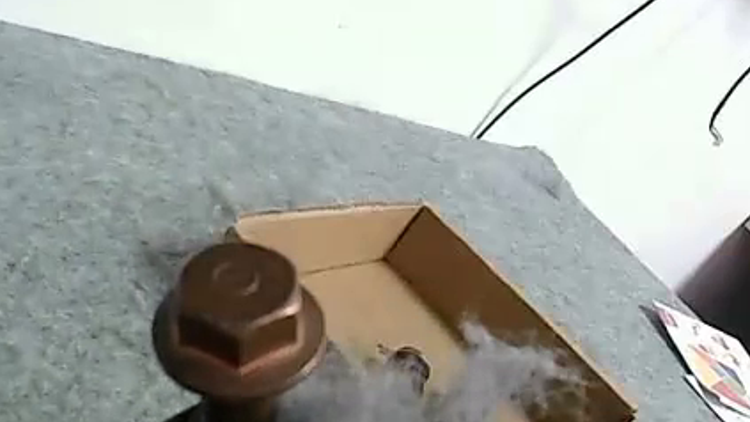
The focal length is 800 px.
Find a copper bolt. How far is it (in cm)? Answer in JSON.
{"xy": [240, 323], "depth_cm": 9.8}
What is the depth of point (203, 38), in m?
0.587
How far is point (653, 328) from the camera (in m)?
0.621
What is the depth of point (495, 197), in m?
0.657
